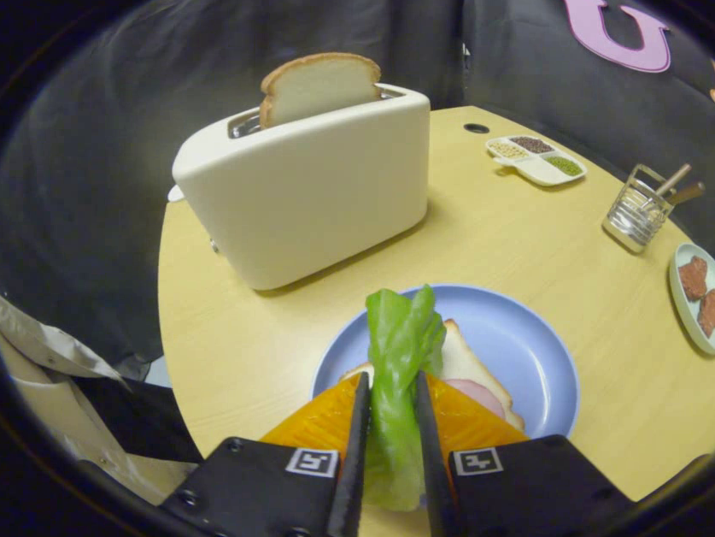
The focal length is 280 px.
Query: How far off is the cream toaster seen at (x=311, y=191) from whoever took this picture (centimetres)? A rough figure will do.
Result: 20
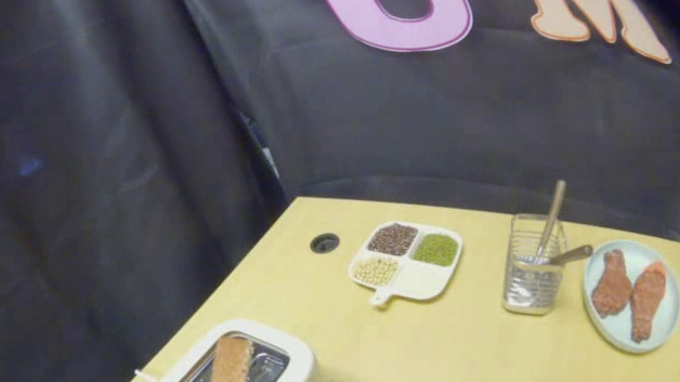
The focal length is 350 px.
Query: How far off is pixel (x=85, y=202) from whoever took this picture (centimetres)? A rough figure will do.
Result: 56
